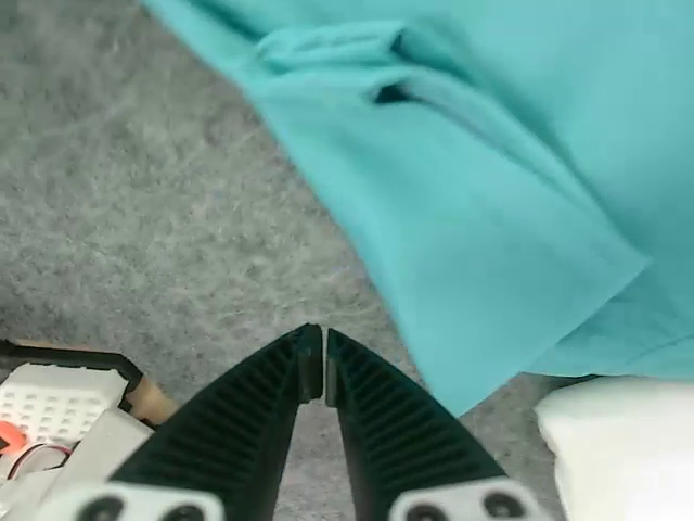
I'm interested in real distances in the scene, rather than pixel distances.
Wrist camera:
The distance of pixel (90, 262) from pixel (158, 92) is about three inches.
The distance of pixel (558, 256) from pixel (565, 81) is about two inches.
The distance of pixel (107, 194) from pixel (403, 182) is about four inches.
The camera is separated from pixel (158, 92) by seven inches.
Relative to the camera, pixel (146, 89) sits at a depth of seven inches.
